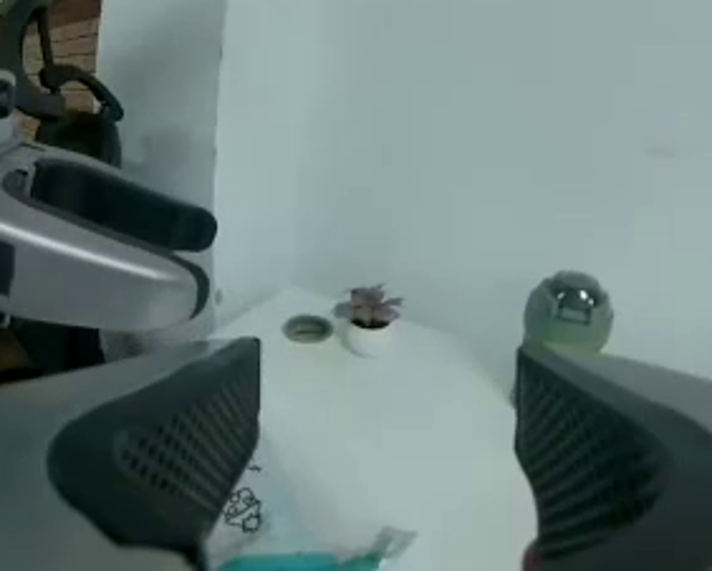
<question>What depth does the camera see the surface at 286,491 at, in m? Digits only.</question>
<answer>0.318</answer>
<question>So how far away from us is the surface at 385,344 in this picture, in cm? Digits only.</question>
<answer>48.2</answer>
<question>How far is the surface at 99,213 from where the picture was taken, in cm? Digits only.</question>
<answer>16.5</answer>
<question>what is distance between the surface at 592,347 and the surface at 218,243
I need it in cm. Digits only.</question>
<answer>50.2</answer>
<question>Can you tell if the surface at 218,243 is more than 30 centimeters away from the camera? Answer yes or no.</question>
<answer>Yes.</answer>
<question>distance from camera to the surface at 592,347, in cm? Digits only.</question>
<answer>33.0</answer>
